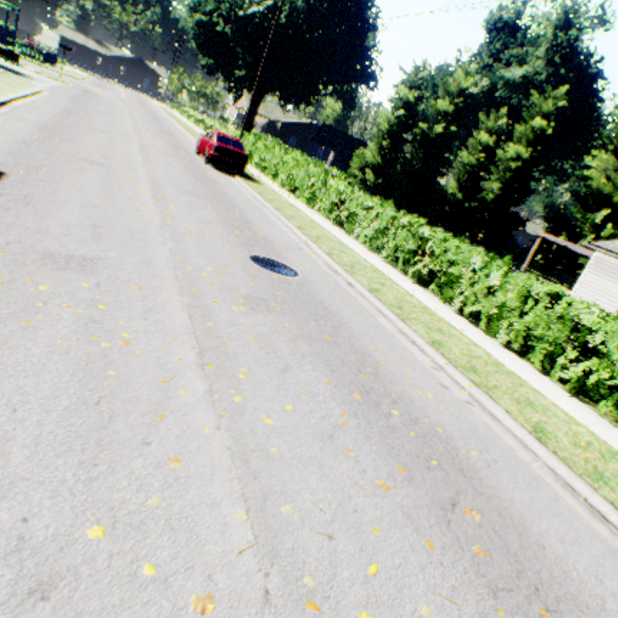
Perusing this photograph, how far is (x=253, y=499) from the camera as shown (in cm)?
345

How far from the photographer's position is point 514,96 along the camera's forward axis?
49.1 metres

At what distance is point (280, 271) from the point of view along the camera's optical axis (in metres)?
9.80

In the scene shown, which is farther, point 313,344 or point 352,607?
point 313,344

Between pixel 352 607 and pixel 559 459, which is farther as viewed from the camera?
pixel 559 459

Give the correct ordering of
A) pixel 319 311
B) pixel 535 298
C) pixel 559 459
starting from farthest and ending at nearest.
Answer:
pixel 535 298 > pixel 319 311 > pixel 559 459

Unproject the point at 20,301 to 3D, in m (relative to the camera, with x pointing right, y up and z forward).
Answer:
(-2.95, 0.06, 4.92)

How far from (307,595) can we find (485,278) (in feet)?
32.8

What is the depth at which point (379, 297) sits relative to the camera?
1051 centimetres

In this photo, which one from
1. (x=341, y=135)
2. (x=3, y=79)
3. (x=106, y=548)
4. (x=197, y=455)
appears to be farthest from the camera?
(x=341, y=135)

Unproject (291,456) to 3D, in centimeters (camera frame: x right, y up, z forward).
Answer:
(-14, -133, 409)

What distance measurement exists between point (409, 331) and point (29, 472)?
22.9 feet

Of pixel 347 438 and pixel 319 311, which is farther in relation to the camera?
pixel 319 311

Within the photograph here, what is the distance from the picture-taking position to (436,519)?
3.97 metres

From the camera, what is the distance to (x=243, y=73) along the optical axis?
161 feet

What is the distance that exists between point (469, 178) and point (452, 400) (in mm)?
41494

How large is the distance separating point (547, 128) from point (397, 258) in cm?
3660

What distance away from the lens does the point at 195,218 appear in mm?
11411

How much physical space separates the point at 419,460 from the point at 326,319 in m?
3.65

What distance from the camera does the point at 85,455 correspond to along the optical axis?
10.8 ft

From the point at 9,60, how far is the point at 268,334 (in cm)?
3995

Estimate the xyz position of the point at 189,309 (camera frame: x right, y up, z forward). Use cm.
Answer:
(-158, -1, 630)

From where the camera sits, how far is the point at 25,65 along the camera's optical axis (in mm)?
38176
